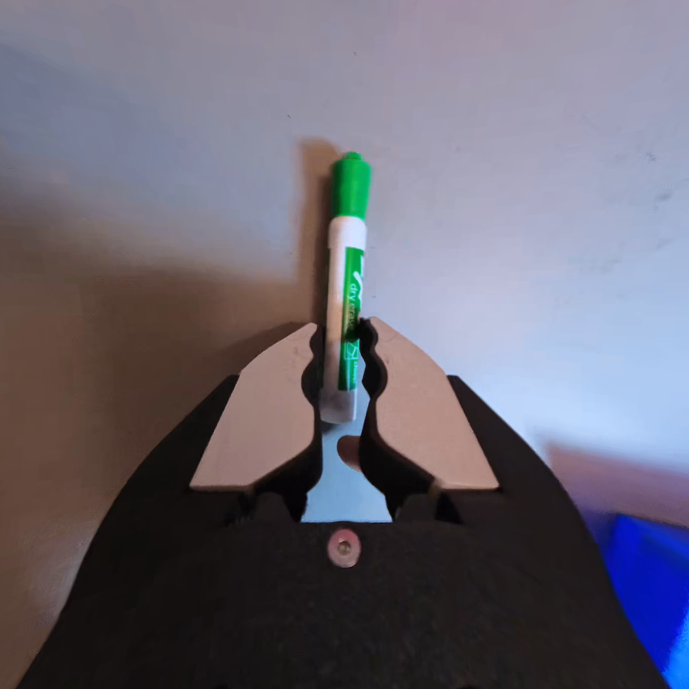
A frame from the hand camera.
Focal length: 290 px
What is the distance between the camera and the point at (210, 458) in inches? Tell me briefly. Depth: 2.7 inches.
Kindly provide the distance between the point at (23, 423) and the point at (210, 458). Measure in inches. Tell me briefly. ~5.9 inches
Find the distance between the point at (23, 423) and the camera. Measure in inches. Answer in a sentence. I'd say 5.7 inches.
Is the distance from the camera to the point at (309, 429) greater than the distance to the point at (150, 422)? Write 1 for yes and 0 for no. 0
